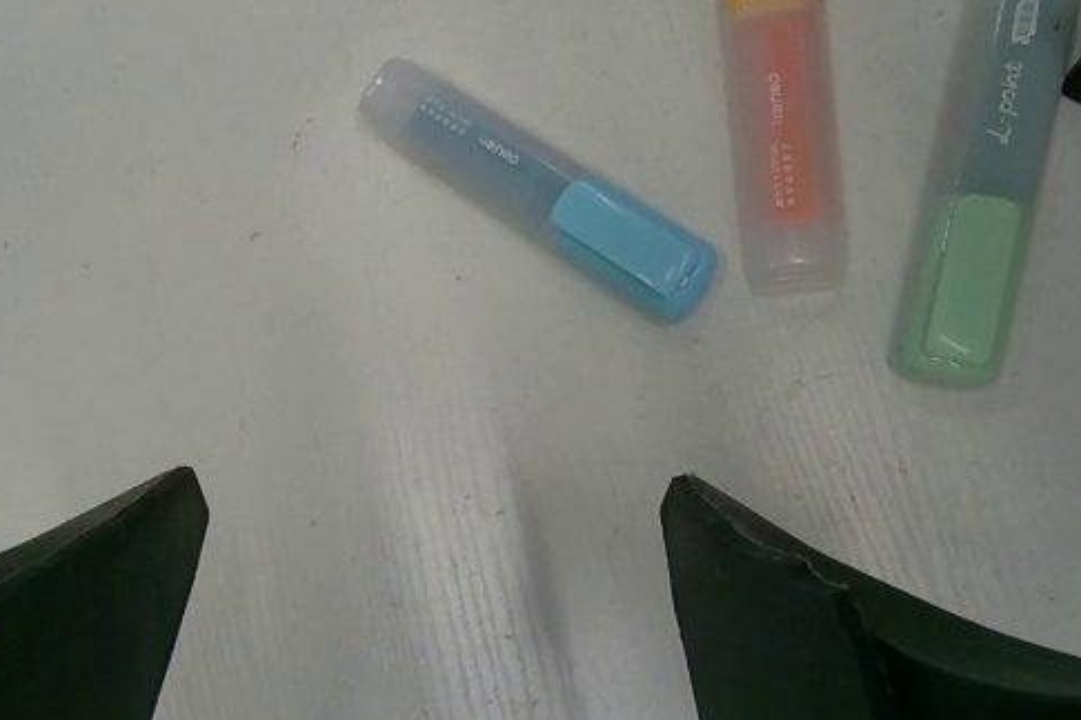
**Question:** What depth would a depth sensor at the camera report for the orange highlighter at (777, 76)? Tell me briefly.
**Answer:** Its depth is about 0.226 m.

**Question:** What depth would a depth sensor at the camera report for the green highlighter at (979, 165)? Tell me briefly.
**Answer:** Its depth is about 0.211 m.

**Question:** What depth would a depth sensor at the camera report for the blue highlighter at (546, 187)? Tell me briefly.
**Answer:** Its depth is about 0.242 m.

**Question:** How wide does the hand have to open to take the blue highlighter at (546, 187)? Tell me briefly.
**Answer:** Probably around 0.024 m.

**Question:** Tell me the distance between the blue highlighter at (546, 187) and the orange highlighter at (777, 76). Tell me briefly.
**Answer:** About 0.066 m, straight-line.

